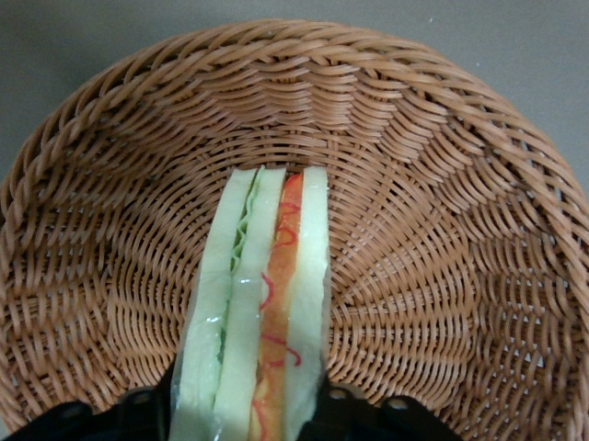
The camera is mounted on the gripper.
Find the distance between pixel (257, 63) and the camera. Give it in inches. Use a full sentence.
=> From the lens, pixel (257, 63) is about 5.7 in away.
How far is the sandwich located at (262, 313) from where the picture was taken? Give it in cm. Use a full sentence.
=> From the lens, the sandwich located at (262, 313) is about 12.9 cm away.
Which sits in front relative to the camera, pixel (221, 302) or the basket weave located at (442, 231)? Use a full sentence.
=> Between pixel (221, 302) and the basket weave located at (442, 231), the lens is nearest to pixel (221, 302).
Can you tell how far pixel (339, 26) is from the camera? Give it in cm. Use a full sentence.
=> From where the picture was taken, pixel (339, 26) is about 13.6 cm away.
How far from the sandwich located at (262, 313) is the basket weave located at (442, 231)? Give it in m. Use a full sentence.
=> The basket weave located at (442, 231) and the sandwich located at (262, 313) sit about 0.111 m from each other.
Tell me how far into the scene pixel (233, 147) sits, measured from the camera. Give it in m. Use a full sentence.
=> Pixel (233, 147) lies at roughly 0.188 m from the camera.
